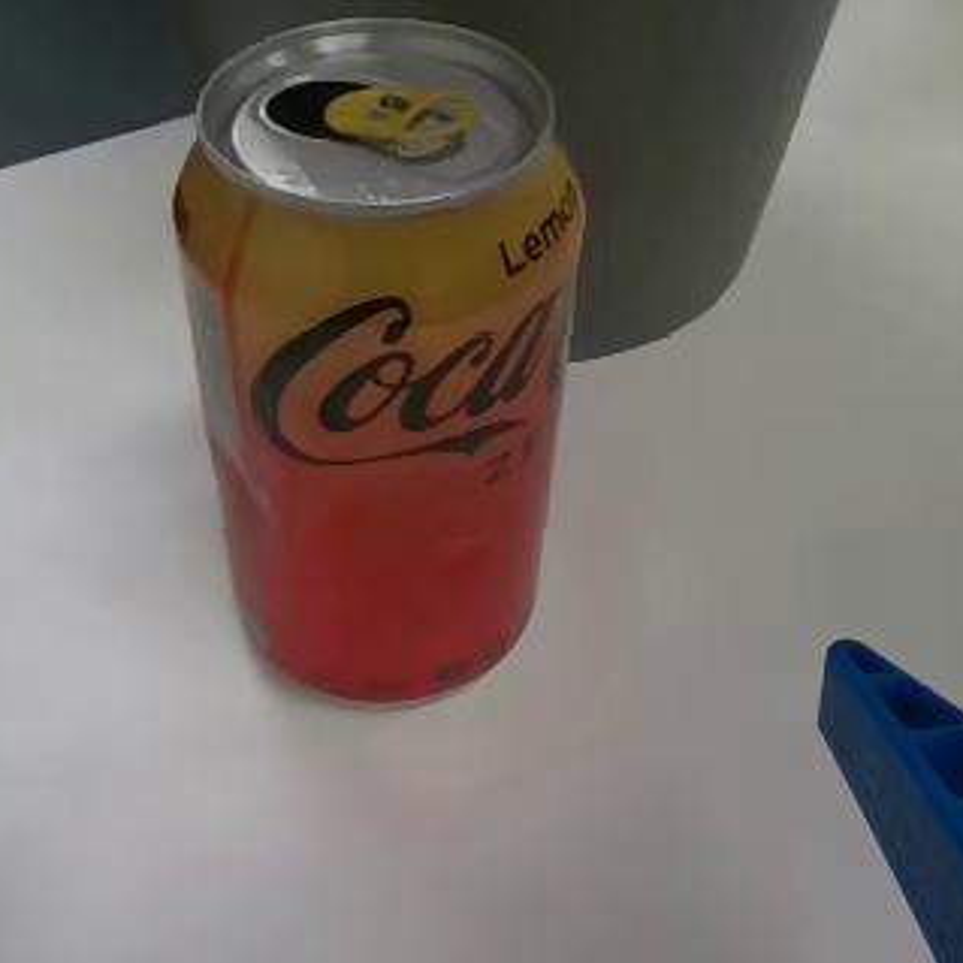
Q1. What's the can's width?
A1. Best guess: 6.2 centimetres.

Q2. Find the distance between the can and the camera.
A2. I'd estimate 17.2 centimetres.

Q3. Along whichever side is longest, how long is the can?
A3. About 12.8 centimetres, I think.

